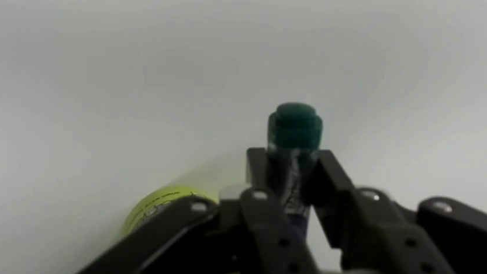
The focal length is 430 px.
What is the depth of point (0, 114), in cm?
28.4
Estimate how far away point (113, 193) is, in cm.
31.5
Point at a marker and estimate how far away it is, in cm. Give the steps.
Location: (294, 122)
Opposite edges: (268, 165), (312, 172)
Apparent size = sqrt((312 - 268)**2 + (172 - 165)**2) = 45 px
True size ~ 1.6 cm
Distance from the camera = focal length * true size / apparent size = 430 * 1.6 / 45 = 15.3 cm
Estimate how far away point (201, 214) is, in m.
0.117
